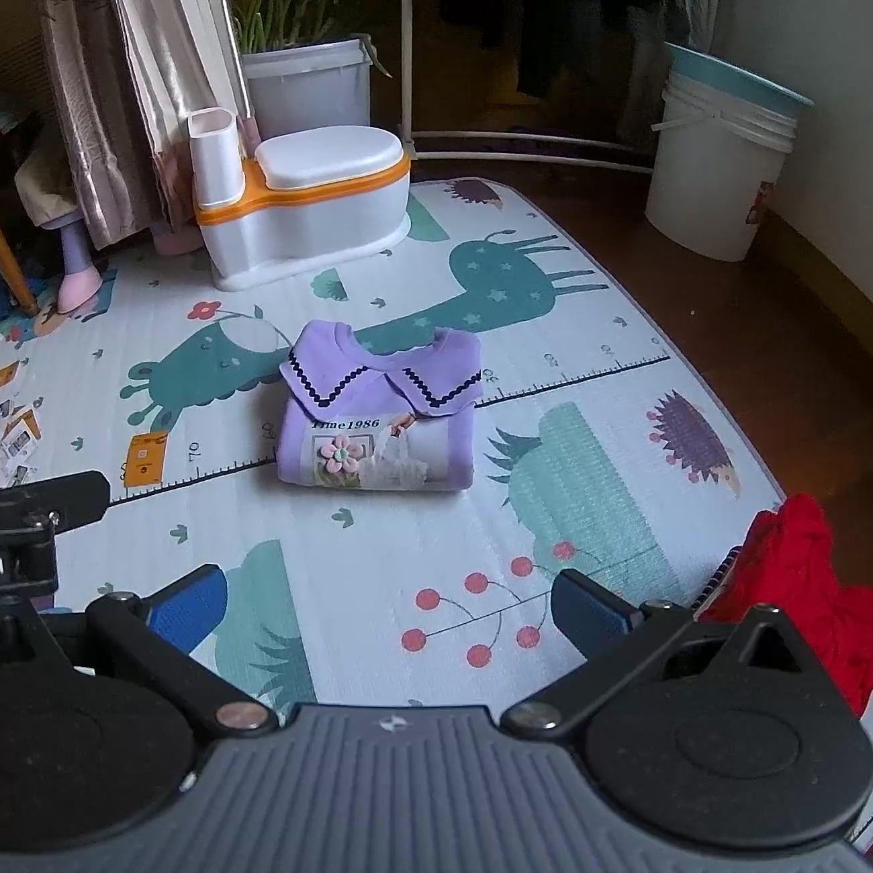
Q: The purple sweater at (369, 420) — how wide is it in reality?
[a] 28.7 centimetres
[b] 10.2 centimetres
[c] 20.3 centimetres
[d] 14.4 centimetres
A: c
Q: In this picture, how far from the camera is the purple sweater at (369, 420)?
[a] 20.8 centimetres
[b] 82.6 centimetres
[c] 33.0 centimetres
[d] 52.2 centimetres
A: d
